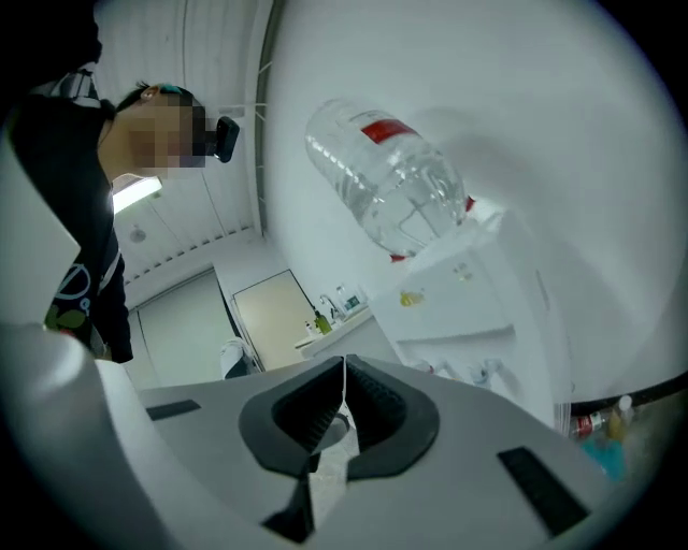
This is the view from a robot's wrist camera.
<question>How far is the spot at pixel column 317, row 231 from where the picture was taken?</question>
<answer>About 3.8 feet.</answer>
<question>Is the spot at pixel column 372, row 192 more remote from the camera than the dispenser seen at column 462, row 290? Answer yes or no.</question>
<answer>yes</answer>
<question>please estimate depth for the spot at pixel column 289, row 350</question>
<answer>Approximately 5.7 feet.</answer>
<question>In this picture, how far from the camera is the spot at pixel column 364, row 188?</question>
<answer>1.0 feet or so.</answer>
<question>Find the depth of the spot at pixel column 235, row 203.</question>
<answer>Close to 6.4 feet.</answer>
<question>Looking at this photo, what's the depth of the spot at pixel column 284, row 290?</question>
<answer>6.9 feet, roughly.</answer>
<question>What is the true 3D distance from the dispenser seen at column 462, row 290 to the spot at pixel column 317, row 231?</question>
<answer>Close to 3.6 feet.</answer>
